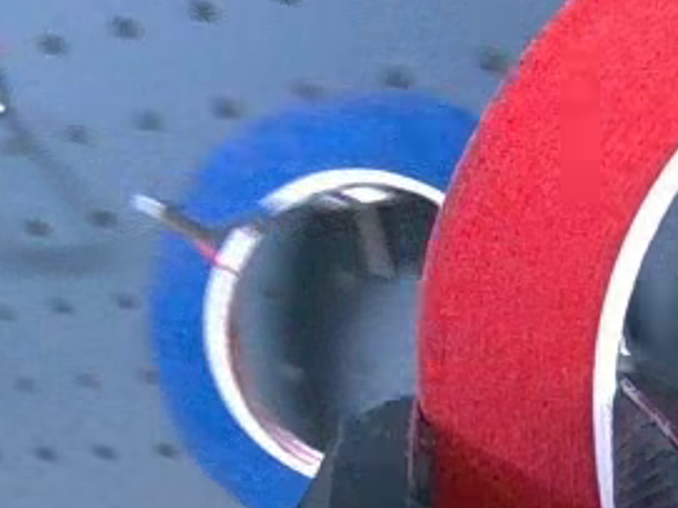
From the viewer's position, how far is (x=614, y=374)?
0.090m

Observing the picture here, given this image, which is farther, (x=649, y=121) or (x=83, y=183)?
(x=83, y=183)

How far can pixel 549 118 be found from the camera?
0.096 meters

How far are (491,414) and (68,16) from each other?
0.671ft

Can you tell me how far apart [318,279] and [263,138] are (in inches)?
1.43

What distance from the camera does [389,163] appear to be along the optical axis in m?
0.218

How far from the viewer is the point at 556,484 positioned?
0.295 feet

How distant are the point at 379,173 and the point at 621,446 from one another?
0.137 metres

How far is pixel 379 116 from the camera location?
8.64 inches

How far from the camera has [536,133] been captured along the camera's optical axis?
9.6 centimetres

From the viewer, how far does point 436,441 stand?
0.092 meters

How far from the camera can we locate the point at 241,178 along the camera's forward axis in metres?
0.232

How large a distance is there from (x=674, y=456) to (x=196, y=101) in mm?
195

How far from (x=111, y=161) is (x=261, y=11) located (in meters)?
0.060

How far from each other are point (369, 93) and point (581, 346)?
0.500 ft

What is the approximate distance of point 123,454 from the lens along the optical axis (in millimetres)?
302

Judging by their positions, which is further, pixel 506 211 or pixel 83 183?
pixel 83 183

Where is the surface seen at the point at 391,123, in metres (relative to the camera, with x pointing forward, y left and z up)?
(0.218, -0.012, 0.028)

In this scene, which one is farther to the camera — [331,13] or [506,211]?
[331,13]

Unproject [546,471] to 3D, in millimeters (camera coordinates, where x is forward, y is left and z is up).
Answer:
(90, -20, -21)

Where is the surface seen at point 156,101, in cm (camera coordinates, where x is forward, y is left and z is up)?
(25.9, 4.5, 3.8)
